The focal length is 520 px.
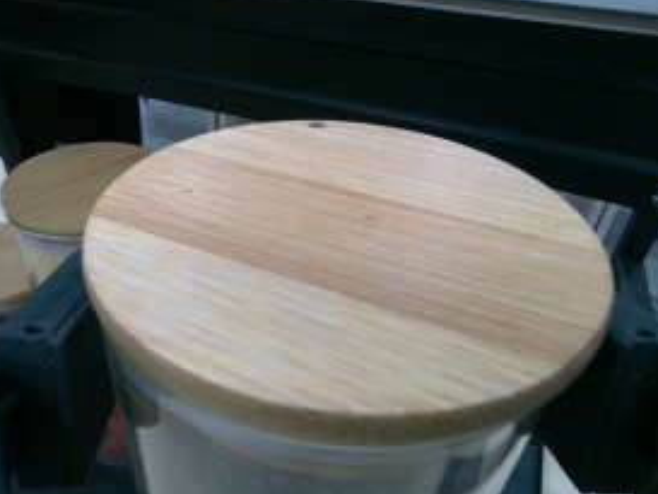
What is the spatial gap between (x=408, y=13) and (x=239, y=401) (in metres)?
0.205

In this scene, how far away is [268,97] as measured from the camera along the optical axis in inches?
10.26

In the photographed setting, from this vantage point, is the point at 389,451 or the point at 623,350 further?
the point at 623,350

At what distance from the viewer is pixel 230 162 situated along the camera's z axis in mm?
84

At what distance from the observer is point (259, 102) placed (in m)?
0.265

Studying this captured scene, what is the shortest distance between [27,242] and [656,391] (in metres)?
0.190

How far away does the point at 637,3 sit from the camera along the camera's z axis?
124.3cm

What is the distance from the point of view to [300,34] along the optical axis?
0.236m

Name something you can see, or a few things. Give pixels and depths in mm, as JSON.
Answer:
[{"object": "jar", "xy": [348, 307], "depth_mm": 61}]

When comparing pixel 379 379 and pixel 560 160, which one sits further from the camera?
pixel 560 160

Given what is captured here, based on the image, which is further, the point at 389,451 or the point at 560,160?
the point at 560,160

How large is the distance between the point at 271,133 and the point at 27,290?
210 millimetres

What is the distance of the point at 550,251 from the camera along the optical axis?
0.073 metres

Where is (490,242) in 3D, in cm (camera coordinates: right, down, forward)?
(2.1, -0.1, 7.3)

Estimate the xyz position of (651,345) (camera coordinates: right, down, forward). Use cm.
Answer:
(4.1, 1.3, 7.3)

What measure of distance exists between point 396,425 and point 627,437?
45 mm

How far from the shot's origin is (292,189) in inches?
3.14

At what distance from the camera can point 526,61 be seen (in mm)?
215
